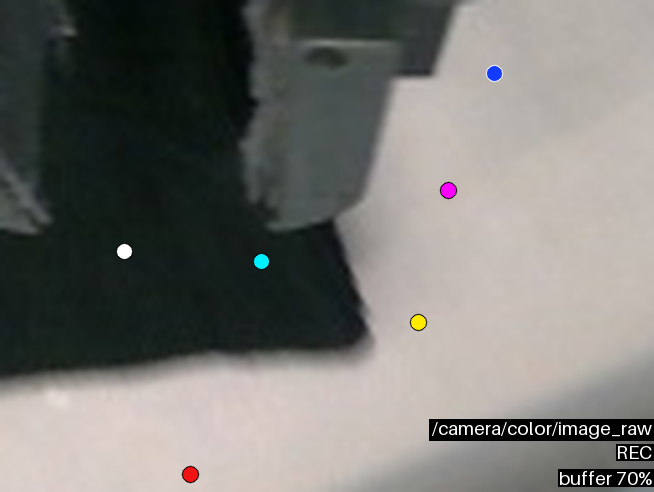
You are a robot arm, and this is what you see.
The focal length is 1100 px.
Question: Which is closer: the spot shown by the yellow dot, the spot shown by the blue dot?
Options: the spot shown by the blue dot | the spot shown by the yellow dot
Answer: the spot shown by the blue dot

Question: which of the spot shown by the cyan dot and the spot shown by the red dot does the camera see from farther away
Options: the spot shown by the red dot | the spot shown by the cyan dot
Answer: the spot shown by the red dot

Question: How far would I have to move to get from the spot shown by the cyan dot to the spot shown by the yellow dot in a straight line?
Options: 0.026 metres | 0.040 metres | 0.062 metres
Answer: 0.026 metres

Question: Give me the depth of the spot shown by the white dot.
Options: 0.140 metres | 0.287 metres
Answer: 0.140 metres

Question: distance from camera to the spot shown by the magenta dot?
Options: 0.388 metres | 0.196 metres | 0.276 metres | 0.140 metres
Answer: 0.140 metres

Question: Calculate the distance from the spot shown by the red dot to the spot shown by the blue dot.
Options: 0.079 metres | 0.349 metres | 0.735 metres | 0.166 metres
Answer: 0.079 metres

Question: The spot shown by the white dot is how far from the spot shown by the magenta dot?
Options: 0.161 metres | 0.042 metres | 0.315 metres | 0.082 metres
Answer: 0.042 metres

